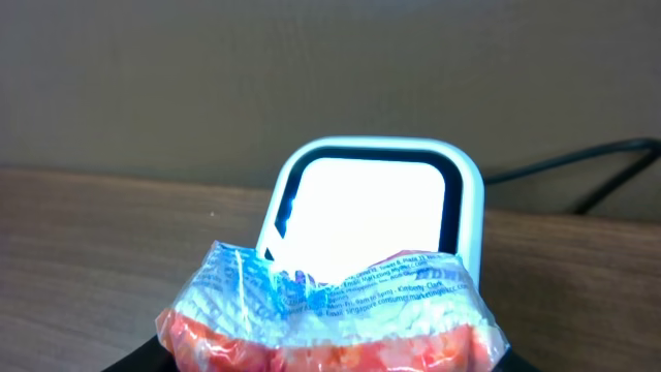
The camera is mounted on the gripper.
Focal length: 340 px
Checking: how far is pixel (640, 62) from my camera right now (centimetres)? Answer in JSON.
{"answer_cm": 14.6}
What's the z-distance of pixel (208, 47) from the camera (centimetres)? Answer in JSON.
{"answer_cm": 21.5}
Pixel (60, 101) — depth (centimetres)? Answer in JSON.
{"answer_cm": 30.8}
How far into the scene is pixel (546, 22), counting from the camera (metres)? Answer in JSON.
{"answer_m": 0.147}
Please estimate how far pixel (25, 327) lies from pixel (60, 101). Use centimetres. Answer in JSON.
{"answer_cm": 19.6}
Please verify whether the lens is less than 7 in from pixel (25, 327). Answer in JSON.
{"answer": false}
